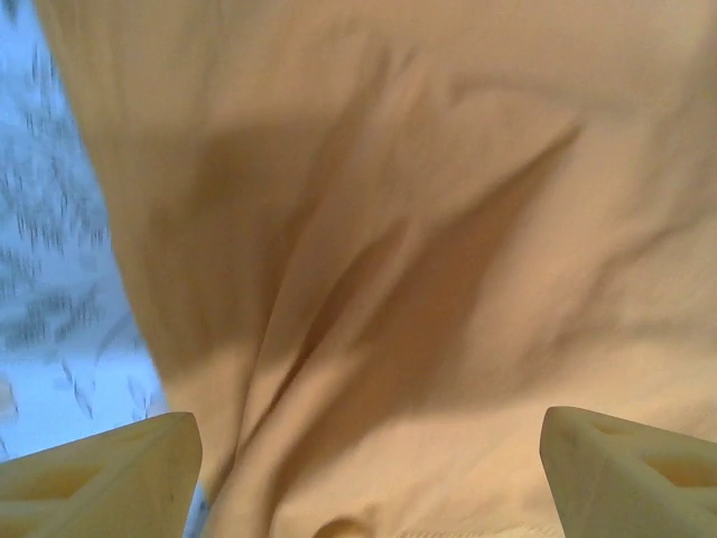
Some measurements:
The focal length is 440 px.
Q1. Pixel (540,198) — depth in cm?
A1. approx. 18.4 cm

Q2. What depth does the camera see pixel (520,420) at in cm?
A2. approx. 17.3 cm

Q3. What's the z-distance of pixel (431,392) from the camera in cm?
A3. approx. 16.3 cm

Q4. Camera distance of pixel (338,246) in cm?
A4. approx. 17.1 cm

Q5. Depth of pixel (371,219) from the viewer in cm?
A5. approx. 17.3 cm

Q6. distance from camera to pixel (649,85) in cm?
A6. approx. 19.2 cm

Q7. Camera distance of pixel (570,196) in cm?
A7. approx. 18.6 cm

Q8. Determine the distance from pixel (371,219) to pixel (338,246). [cm]
A8. approx. 1.7 cm

